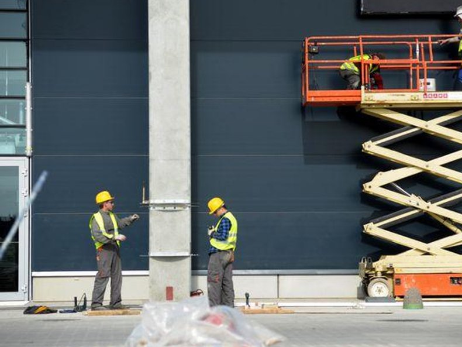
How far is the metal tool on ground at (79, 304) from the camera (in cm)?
1858.6
